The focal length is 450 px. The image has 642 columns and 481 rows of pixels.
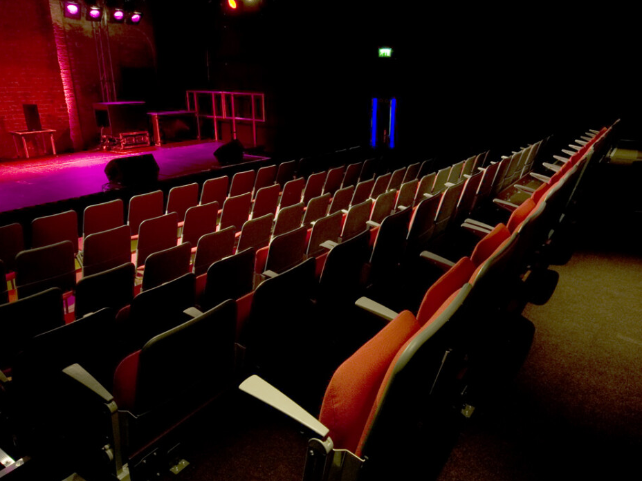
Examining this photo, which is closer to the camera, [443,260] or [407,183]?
[443,260]

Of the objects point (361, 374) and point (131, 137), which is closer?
point (361, 374)

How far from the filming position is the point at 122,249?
3705 mm

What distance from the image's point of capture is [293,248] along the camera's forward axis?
3.11m

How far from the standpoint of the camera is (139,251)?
3786mm

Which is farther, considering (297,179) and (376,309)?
(297,179)

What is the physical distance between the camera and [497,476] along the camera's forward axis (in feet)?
5.64

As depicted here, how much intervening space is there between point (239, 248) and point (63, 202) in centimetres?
285

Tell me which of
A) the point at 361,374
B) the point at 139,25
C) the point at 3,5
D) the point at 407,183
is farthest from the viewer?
the point at 139,25

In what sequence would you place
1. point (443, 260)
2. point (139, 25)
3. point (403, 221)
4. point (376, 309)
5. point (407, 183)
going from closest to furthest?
point (376, 309)
point (443, 260)
point (403, 221)
point (407, 183)
point (139, 25)

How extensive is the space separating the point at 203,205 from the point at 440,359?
3.24 metres

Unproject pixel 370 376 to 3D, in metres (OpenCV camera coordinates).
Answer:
(0.14, 0.38, 1.23)

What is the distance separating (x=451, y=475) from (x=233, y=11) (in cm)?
1105

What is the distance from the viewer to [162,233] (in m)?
4.01

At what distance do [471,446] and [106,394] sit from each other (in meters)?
1.46

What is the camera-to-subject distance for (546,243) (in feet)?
10.2

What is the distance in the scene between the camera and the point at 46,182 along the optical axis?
23.5ft

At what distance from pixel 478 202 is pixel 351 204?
4.47ft

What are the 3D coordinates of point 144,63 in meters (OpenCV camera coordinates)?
(-4.49, -4.57, 11.91)

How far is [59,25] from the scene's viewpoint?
10.3 meters

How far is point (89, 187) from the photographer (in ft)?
21.9

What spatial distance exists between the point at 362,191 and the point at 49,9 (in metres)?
9.14

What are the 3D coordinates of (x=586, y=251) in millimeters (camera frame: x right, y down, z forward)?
(2474, 102, 3967)
